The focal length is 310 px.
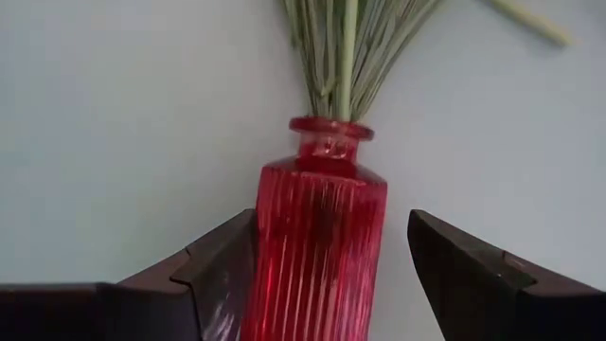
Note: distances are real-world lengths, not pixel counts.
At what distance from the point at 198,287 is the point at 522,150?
165 millimetres

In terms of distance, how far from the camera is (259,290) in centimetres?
9.8

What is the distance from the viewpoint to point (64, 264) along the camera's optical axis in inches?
6.08

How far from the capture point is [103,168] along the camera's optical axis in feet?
0.505

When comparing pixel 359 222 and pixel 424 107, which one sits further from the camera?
pixel 424 107

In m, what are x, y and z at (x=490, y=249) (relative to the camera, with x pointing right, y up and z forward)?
(0.045, -0.019, 0.075)

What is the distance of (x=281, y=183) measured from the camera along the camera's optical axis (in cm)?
10.1

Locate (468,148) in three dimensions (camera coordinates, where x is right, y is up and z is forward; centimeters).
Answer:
(8.2, 1.2, 15.5)

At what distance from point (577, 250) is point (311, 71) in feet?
0.532

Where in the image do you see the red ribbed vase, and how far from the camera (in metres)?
[317,250], 0.097 metres

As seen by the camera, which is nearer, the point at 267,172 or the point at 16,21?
the point at 267,172

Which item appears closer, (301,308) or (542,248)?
(301,308)

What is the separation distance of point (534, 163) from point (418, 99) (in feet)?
0.222

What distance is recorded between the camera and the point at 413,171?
0.155 metres

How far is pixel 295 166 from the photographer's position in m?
0.105

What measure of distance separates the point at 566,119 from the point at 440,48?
0.074 metres

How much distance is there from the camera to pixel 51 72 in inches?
5.98

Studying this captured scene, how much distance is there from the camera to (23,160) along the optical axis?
0.153 m
